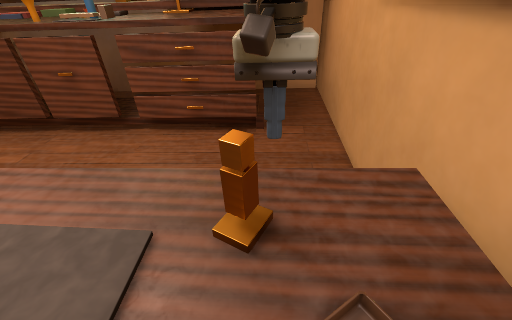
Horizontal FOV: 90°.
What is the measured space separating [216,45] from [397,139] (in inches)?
47.23

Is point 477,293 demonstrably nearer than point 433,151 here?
Yes

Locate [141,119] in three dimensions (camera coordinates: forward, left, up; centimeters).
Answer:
(202.9, 90.6, 32.1)

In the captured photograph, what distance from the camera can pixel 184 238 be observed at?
551 mm

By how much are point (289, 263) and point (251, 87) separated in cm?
145.0

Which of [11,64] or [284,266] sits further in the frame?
[11,64]

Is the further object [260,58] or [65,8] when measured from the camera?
[65,8]

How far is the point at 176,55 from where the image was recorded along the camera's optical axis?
1665mm

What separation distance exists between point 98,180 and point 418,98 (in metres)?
1.04

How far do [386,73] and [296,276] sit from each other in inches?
38.73

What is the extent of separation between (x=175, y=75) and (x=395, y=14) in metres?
1.32

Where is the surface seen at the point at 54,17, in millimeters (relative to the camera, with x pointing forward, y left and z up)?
(1960, 1540, 1089)

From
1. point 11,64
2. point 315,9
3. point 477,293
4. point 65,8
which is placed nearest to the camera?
point 477,293

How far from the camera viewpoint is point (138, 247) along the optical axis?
0.52 metres

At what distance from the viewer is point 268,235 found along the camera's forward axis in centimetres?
55.0

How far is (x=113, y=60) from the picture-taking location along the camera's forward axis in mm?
2686

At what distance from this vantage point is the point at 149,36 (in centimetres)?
160.9

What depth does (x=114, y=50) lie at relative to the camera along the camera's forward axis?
2629 millimetres

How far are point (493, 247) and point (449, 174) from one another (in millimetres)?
209

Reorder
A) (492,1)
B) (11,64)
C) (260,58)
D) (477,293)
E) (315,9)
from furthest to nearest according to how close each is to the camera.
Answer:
(315,9) > (11,64) > (492,1) > (477,293) > (260,58)

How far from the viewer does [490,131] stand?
0.58 m

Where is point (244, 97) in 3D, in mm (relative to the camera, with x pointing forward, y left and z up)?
(1803, 81, 440)

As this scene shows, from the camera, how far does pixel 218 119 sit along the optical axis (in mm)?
1997
